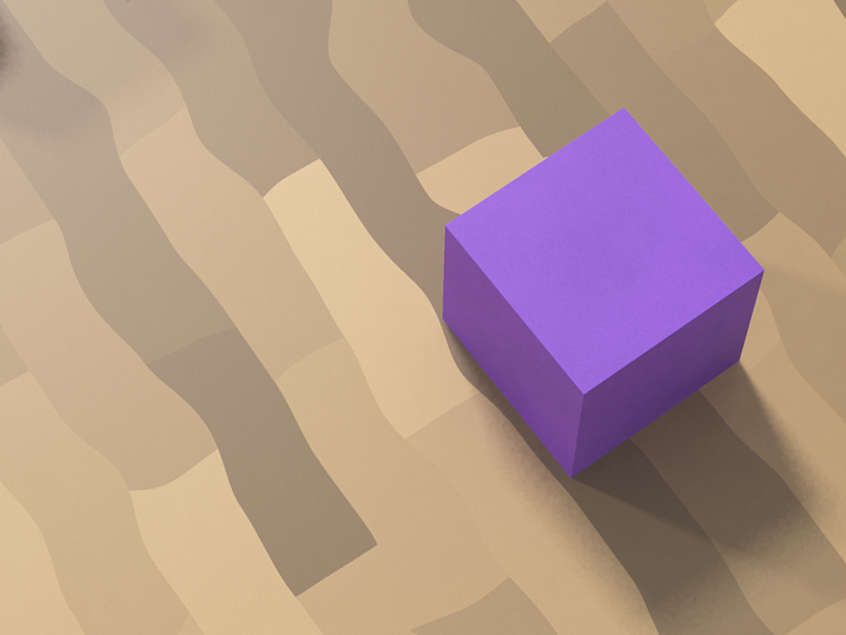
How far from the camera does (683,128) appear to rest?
0.650 m

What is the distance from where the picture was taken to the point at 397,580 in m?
0.604

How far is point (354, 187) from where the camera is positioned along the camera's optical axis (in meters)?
0.643

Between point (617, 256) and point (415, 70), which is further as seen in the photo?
point (415, 70)

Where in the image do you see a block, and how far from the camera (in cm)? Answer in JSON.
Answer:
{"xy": [597, 290], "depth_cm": 58.0}

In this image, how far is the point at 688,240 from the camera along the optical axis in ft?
1.918

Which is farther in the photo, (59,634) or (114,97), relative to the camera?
(114,97)

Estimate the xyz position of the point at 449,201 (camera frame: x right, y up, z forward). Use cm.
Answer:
(0.6, 2.7, 64.2)

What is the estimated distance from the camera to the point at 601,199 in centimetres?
58.8

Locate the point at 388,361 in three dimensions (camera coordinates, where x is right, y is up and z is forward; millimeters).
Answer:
(-8, -10, 625)

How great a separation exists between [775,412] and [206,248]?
13.5 centimetres

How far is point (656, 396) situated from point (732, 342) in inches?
0.83

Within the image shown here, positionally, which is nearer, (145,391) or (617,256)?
(617,256)

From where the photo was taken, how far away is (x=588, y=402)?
1.891 feet

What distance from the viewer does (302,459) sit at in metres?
0.615

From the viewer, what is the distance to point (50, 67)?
65.6cm

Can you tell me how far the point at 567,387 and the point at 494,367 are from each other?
4.1 cm

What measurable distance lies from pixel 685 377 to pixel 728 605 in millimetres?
50
